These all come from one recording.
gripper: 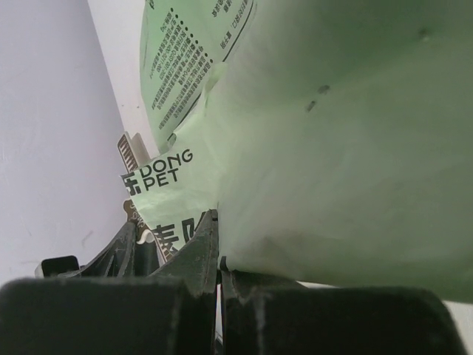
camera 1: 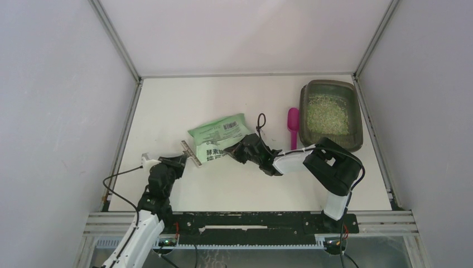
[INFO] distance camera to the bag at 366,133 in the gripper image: 11.2 cm
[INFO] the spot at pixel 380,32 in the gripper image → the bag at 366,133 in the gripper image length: 3.3 cm
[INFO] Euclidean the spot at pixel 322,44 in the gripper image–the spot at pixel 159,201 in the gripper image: 11.5 cm
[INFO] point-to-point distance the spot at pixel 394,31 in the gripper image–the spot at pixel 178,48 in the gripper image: 11.7 cm
